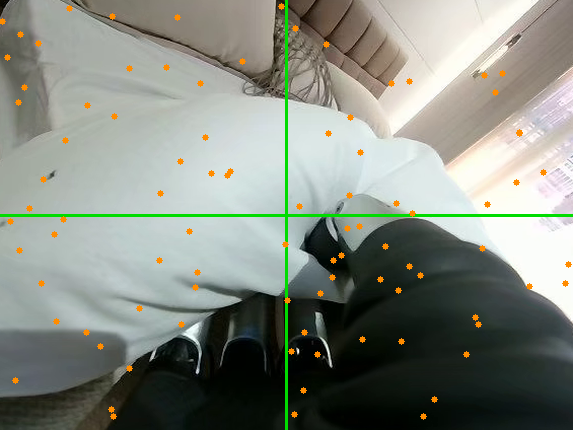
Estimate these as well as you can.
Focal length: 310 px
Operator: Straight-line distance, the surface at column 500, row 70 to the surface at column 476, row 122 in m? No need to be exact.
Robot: ~0.4m
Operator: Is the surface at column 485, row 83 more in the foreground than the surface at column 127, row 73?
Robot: no
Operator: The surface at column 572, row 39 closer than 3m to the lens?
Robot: yes
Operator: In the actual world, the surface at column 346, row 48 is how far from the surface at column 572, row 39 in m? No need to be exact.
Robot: ~1.5m
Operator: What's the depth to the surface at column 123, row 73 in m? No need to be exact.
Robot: ~0.5m
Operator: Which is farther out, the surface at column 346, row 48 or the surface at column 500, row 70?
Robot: the surface at column 500, row 70
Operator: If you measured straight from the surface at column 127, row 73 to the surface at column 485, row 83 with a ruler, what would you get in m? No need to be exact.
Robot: ~2.5m
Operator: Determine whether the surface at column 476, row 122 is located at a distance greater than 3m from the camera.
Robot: no
